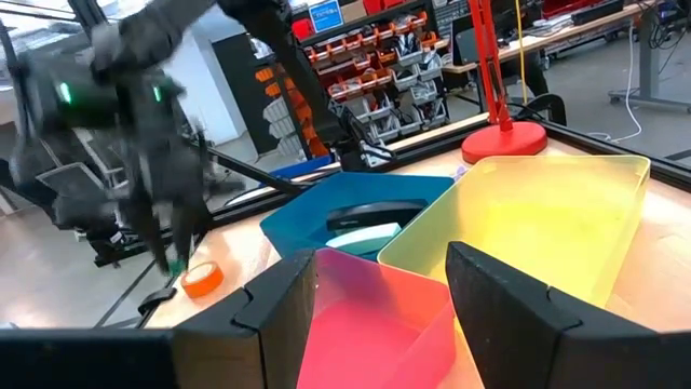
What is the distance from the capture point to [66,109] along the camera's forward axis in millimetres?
297

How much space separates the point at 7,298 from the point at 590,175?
435.2 centimetres

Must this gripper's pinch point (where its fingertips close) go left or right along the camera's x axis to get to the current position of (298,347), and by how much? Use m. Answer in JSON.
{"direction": "left", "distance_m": 0.022}

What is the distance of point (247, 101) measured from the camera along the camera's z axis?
12.587 feet

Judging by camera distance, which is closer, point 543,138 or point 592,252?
point 592,252

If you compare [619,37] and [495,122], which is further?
[619,37]

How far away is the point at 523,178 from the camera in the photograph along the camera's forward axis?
46.2 cm

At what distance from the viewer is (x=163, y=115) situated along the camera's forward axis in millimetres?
367

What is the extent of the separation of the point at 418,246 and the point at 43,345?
38.7 centimetres

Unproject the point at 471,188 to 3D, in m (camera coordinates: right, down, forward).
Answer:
(0.167, -0.010, 0.469)

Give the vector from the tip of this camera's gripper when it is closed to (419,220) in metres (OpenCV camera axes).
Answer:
(0.072, 0.010, 0.292)

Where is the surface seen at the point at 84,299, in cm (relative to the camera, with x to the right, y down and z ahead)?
(-201.9, 79.7, 264.9)

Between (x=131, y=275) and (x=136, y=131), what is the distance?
117.36 inches

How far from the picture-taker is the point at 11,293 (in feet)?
10.32

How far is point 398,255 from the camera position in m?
0.38

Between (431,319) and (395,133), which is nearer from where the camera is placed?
(431,319)

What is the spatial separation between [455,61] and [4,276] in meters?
4.69

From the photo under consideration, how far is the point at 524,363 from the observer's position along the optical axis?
6.6 centimetres

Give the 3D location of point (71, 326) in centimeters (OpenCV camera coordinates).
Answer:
(-187.6, 88.9, 234.4)

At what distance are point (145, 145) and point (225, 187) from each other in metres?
0.12

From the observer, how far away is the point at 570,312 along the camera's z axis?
62mm

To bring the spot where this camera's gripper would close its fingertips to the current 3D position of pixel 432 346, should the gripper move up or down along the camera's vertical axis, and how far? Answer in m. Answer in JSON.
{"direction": "down", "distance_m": 0.093}

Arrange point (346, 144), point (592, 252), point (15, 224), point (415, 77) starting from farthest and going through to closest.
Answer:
1. point (15, 224)
2. point (415, 77)
3. point (346, 144)
4. point (592, 252)

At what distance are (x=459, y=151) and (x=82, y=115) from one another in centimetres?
62.4

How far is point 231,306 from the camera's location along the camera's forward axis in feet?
0.21

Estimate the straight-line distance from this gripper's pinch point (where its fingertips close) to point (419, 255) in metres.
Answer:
0.31

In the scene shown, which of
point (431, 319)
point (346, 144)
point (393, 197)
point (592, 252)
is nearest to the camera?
point (431, 319)
